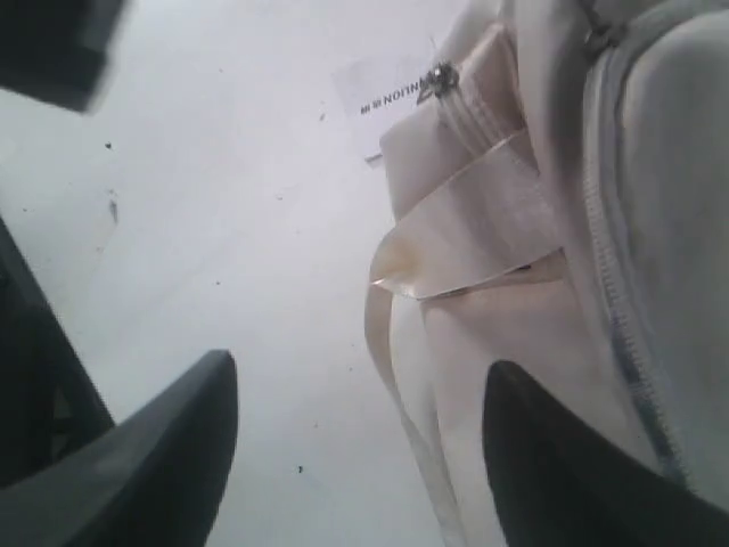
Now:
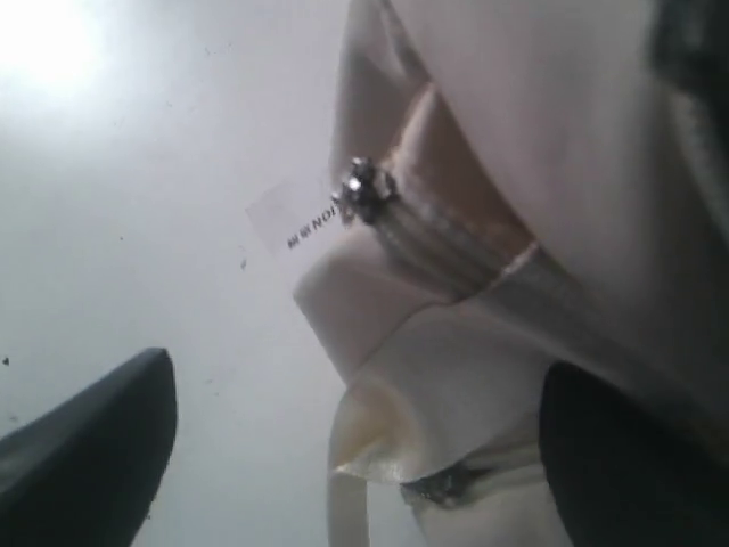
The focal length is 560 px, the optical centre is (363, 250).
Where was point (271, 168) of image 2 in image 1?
[363, 41]
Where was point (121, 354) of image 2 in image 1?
[213, 160]
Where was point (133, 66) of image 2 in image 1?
out of view
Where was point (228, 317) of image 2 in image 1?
[306, 151]
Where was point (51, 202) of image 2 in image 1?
[163, 20]
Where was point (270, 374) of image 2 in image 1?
[333, 200]
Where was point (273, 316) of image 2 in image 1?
[344, 158]
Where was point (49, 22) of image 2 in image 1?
out of view
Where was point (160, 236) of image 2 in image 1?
[258, 74]
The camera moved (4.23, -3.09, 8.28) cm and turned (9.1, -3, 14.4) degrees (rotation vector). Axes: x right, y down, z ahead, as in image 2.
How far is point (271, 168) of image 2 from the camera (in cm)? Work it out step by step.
Same point in image 1: (363, 41)
Lens distortion: small
Without the rotation = (363, 41) rotated by (-9.1, 3, -14.4) degrees = (353, 139)
Shift in x = 353 - 271 = 82 px
Pixels from centre = 353 - 363 = -10 px
Depth = (focal length * move right - pixels from centre * move ahead) / shift = (560 * 4.23 - (-10) * 8.28) / 82 = (2368.8 - (-82.8)) / 82 = 2451.6 / 82 = 29.9 cm
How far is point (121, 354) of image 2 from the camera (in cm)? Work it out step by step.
Same point in image 1: (213, 160)
Lens distortion: small
Without the rotation = (213, 160) rotated by (-9.1, 3, -14.4) degrees = (239, 285)
Shift in x = 239 - 121 = 118 px
Pixels from centre = 239 - 363 = -124 px
Depth = (focal length * move right - pixels from centre * move ahead) / shift = (560 * 4.23 - (-124) * 8.28) / 118 = (2368.8 - (-1026.72)) / 118 = 3395.52 / 118 = 28.8 cm
